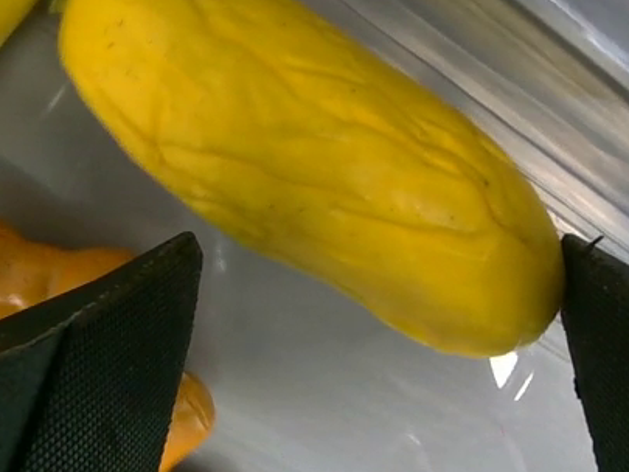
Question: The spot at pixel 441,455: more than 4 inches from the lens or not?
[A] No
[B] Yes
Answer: [B] Yes

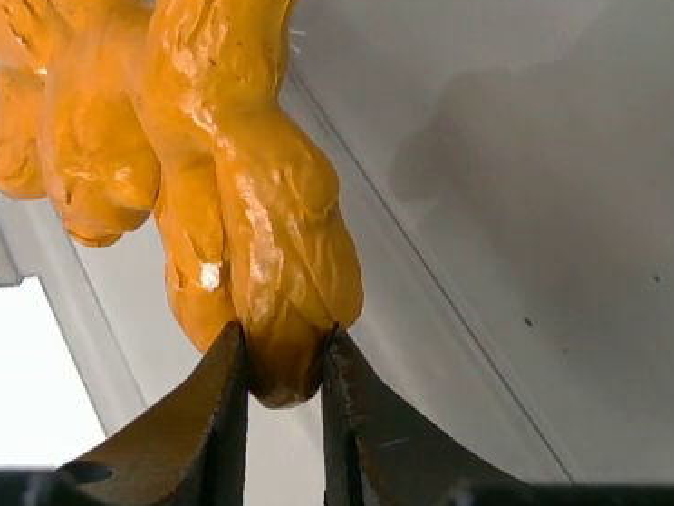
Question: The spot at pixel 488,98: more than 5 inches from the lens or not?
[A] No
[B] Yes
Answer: [B] Yes

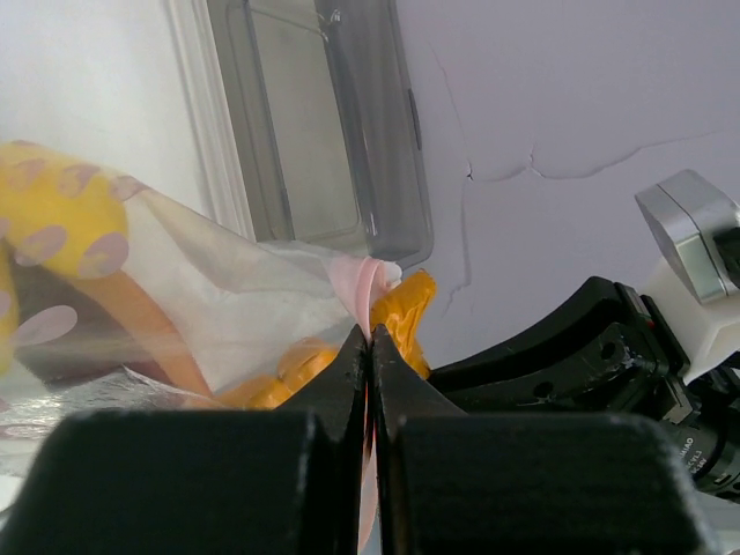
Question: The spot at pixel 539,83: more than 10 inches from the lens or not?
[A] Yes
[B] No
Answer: [A] Yes

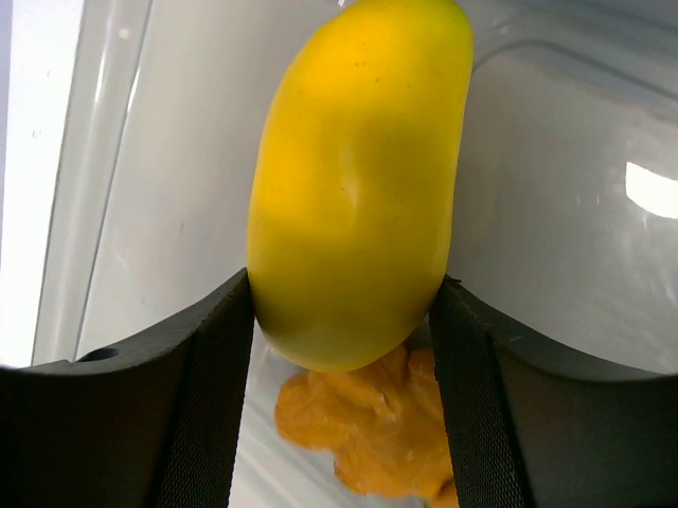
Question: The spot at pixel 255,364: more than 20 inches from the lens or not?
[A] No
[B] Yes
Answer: [A] No

